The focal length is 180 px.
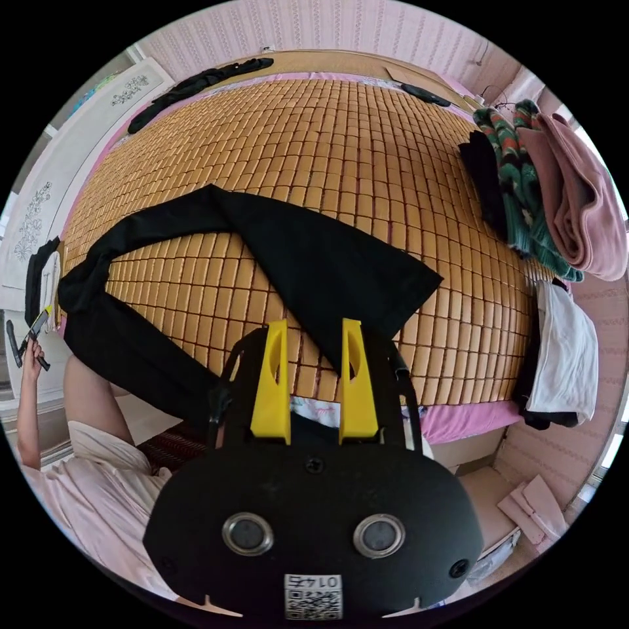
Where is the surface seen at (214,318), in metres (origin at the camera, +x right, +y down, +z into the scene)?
(-0.138, -0.003, 0.230)

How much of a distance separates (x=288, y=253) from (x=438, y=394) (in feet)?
0.938

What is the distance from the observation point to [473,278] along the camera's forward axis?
22.3 cm

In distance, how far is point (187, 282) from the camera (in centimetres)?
23.5

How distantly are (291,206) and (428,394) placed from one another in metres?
0.329

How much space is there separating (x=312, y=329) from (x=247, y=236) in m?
0.154

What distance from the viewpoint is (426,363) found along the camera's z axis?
0.220 metres

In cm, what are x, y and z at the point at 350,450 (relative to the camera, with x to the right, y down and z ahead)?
(1.1, 3.9, 4.7)

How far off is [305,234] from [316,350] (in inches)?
5.92

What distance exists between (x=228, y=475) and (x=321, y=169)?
0.354m

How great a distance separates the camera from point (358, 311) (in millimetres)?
221

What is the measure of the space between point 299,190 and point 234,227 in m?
0.111

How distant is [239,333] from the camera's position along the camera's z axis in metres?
0.227

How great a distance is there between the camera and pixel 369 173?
23.6 centimetres

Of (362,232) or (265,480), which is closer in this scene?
(265,480)

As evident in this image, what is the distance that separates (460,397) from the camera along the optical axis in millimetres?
216

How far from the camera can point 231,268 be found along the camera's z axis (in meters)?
0.232

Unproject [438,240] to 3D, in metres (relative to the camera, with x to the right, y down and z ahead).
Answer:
(0.184, -0.121, 0.224)

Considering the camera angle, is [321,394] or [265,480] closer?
[265,480]

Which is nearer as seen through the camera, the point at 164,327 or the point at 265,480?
the point at 265,480

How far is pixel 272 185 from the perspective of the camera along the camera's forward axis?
9.30 inches
